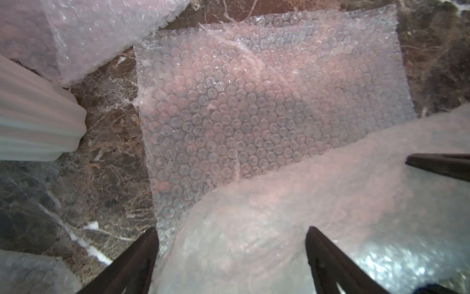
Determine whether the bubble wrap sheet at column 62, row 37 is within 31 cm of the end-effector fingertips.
yes

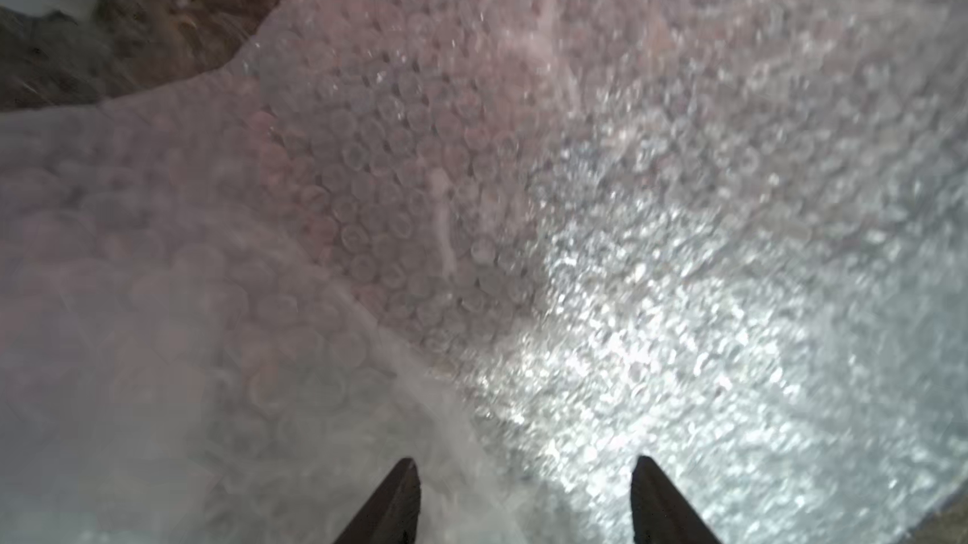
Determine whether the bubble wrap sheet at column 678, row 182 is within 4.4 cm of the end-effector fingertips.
no

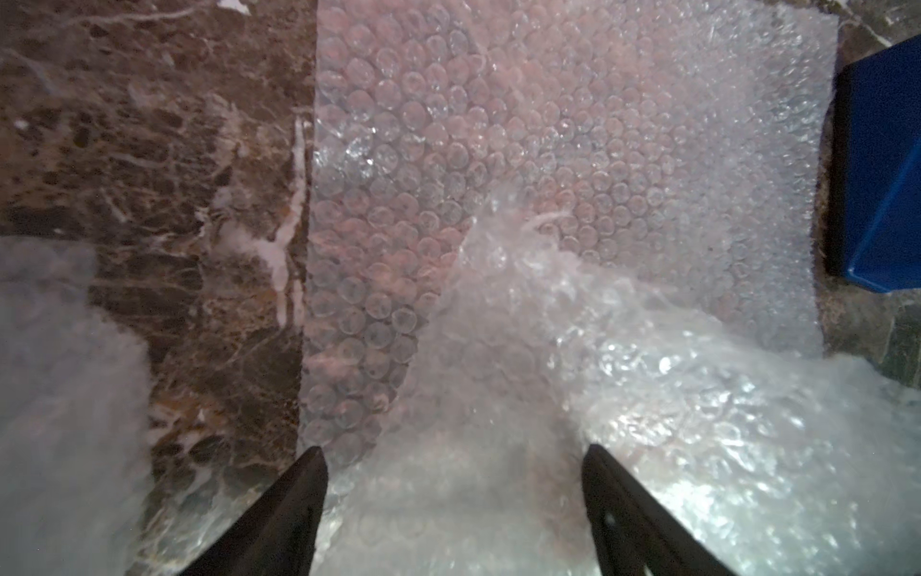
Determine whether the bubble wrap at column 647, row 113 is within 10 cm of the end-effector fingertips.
no

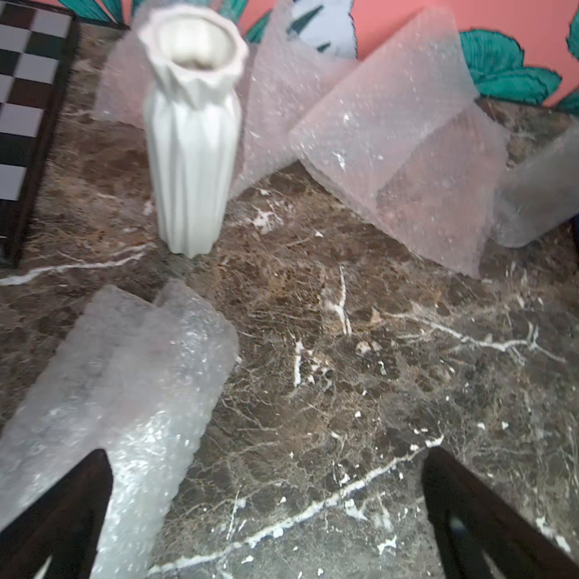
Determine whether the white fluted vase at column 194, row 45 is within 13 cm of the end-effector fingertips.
no

